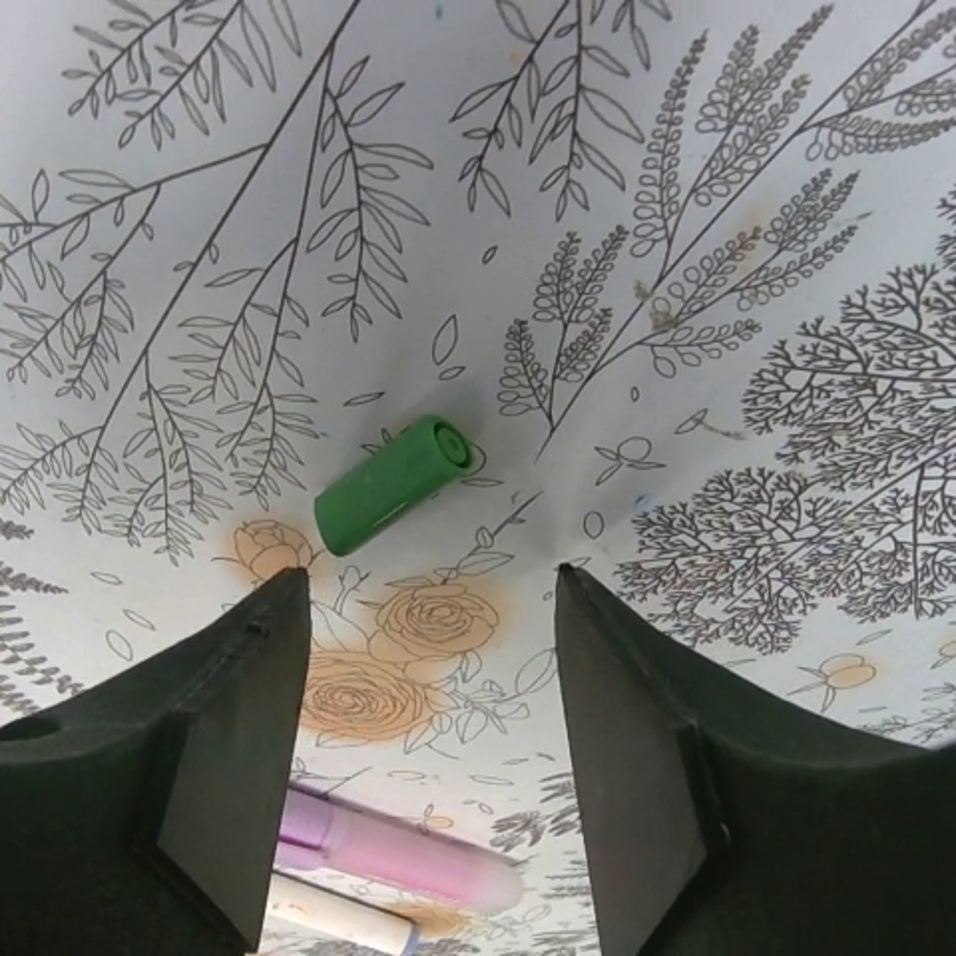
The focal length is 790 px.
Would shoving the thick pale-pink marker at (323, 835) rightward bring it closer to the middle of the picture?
Yes

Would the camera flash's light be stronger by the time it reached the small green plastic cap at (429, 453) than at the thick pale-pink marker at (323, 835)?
Yes

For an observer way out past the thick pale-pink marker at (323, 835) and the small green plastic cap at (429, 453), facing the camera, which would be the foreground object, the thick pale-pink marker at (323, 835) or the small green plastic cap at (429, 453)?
The thick pale-pink marker

